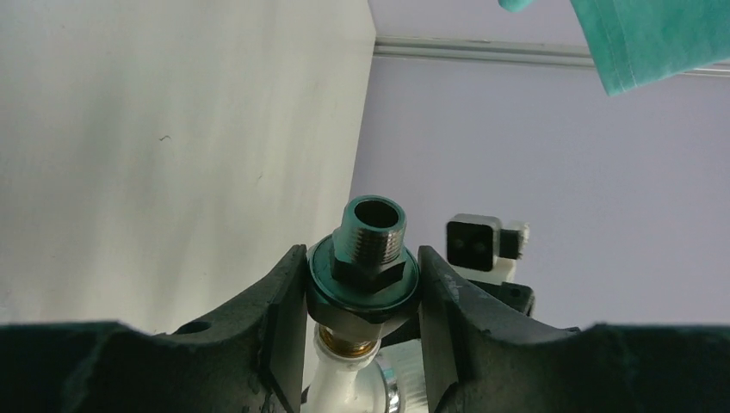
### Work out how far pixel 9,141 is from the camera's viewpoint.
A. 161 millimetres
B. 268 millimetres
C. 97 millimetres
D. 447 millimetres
A

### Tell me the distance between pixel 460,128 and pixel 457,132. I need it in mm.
10 millimetres

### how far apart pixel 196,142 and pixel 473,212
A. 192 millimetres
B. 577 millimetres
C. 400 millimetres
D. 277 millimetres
B

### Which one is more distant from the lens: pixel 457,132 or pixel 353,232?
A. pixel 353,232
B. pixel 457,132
B

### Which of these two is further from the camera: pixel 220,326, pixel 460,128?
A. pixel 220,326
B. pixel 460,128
B

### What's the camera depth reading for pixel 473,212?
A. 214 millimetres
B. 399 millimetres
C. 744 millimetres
C

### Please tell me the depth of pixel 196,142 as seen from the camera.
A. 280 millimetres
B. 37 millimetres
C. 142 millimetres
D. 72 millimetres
A

